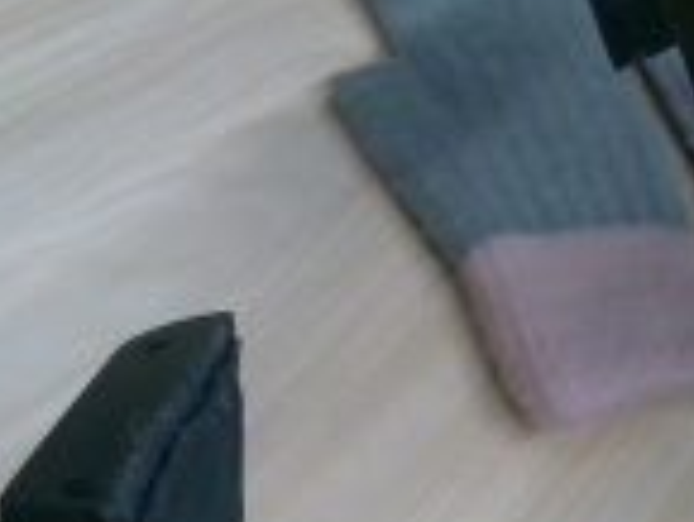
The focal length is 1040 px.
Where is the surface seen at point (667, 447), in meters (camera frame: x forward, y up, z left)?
(0.277, -0.051, -0.089)

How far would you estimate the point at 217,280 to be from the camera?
0.256m

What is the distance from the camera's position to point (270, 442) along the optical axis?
23.9 centimetres

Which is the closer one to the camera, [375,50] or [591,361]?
[591,361]

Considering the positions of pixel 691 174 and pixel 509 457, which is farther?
pixel 691 174

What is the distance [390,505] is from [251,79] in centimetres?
12.3

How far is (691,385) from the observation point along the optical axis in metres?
0.271

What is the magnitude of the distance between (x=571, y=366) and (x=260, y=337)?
3.03 inches

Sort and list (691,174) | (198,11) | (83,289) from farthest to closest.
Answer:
(691,174) → (198,11) → (83,289)

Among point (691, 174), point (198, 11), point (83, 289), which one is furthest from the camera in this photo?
point (691, 174)

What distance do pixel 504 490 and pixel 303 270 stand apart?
75mm

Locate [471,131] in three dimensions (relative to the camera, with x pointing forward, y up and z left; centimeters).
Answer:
(29.6, 3.6, -3.6)

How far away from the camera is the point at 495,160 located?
29.2cm

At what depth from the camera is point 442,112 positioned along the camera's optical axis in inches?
11.68

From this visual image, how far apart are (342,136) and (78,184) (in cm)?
7.4

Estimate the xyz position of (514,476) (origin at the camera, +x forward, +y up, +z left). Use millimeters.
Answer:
(256, -54, -42)

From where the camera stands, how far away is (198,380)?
9.0 cm

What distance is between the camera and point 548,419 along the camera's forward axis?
0.252 meters

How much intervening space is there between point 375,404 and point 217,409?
0.540 feet

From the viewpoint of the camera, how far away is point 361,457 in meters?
0.245

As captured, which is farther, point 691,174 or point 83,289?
point 691,174

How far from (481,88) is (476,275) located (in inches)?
2.69

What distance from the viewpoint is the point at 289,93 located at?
294 millimetres
